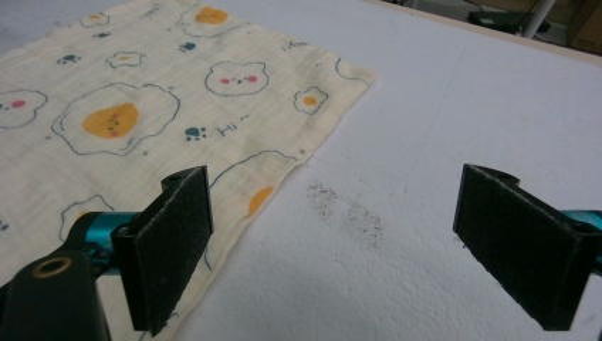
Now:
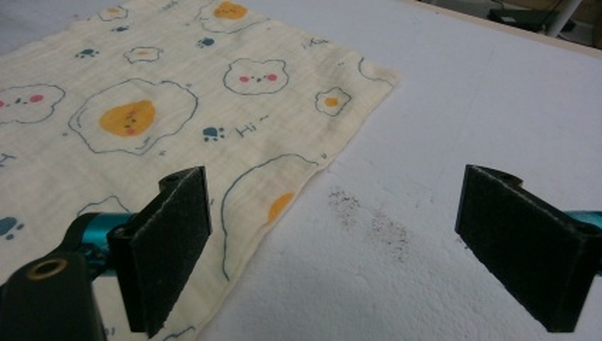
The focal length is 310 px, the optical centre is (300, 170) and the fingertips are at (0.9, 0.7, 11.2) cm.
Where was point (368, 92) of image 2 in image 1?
[345, 91]
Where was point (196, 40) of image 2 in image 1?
[178, 44]
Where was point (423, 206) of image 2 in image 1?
[397, 196]
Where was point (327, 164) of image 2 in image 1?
[305, 159]
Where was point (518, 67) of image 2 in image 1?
[489, 65]
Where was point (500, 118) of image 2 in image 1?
[470, 113]
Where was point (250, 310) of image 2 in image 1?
[232, 297]
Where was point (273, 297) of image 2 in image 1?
[254, 285]
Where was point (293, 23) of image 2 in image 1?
[272, 27]
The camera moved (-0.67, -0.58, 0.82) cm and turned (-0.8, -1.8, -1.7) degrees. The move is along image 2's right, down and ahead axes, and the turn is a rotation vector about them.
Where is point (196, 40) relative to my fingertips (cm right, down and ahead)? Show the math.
Same point in image 1: (178, 44)
Lens distortion: small
Without the rotation = (178, 44) rotated by (0.8, 1.8, 1.7) degrees = (192, 37)
Disparity in x = 192 - 196 = -4 px, too small to triangulate
Depth by eye ≈ 28.5 cm
Right of the camera = (x - centre x) · depth / focal length = (196 - 300) · 28.5 / 310 = -9.6 cm
Down from the camera = (y - centre y) · depth / focal length = (40 - 170) · 28.5 / 310 = -12.0 cm
Offset = (right, down, depth) - fingertips = (-9.6, -12.0, 28.5) - (0.9, 0.7, 11.2) = (-10.5, -12.7, 17.3) cm
Is that point where the fingertips would close? no
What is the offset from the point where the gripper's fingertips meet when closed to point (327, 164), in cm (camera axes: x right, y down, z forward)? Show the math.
Same point in image 1: (305, 159)
Lens distortion: small
Without the rotation = (305, 159) rotated by (0.8, 1.8, 1.7) degrees = (315, 155)
Disparity in x = 315 - 327 = -12 px
Pixels from centre = 315 - 300 = 15 px
Depth = (focal length · move right - pixels from centre · move ahead) / disparity = (310 · (-0.67) - 15 · 0.82) / (-12) = (-207.7 - 12.3) / (-12) = -220 / (-12) = 18.3 cm
Right of the camera = (x - centre x) · depth / focal length = (327 - 300) · 18.3 / 310 = 1.6 cm
Down from the camera = (y - centre y) · depth / focal length = (164 - 170) · 18.3 / 310 = -0.4 cm
Offset = (right, down, depth) - fingertips = (1.6, -0.4, 18.3) - (0.9, 0.7, 11.2) = (0.7, -1.1, 7.1) cm
Is that point where the fingertips would close? no
